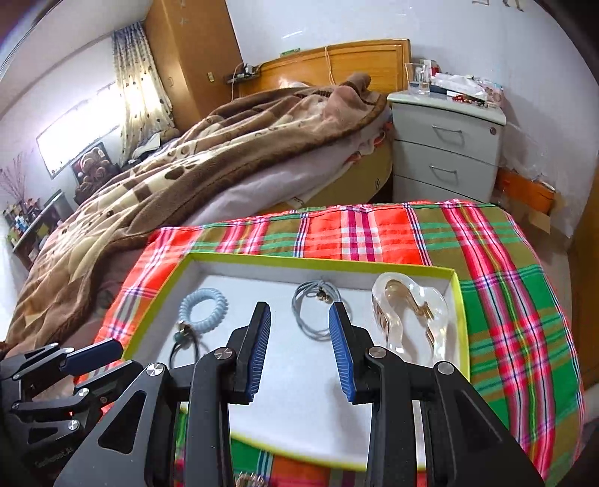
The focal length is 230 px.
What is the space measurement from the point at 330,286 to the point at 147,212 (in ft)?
1.484

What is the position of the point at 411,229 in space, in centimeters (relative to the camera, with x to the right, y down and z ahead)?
(12.9, -2.5, 23.8)

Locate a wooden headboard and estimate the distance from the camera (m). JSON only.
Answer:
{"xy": [337, 60], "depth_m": 0.920}

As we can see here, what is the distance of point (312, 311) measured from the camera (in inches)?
7.78

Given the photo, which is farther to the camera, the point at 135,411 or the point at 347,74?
the point at 347,74

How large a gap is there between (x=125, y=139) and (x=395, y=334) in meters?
2.514

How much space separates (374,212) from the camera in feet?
0.882

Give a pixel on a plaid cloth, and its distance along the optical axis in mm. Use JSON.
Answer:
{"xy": [374, 232], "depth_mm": 246}

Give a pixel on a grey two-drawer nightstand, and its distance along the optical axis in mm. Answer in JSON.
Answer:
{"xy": [445, 149], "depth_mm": 571}

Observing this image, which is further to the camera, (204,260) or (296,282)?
(204,260)

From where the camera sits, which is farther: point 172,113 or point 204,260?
point 172,113

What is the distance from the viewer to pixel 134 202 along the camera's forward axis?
2.120 ft

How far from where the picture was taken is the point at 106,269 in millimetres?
360

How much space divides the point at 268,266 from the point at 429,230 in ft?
0.599

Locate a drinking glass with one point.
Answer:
[420, 76]

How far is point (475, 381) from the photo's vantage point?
115 millimetres

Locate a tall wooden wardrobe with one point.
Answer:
(187, 56)

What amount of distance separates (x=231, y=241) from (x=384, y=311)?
21.4 centimetres

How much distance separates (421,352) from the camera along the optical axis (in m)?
0.141

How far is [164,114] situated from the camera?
5.842ft

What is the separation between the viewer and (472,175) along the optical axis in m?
0.549

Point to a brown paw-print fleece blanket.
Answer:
(195, 165)

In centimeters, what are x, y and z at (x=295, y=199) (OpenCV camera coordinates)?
(-0.6, -13.2, 56.9)
